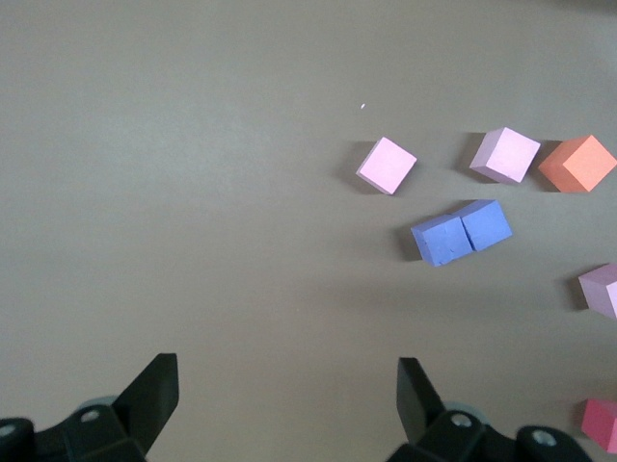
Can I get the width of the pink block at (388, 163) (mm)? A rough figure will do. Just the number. 63
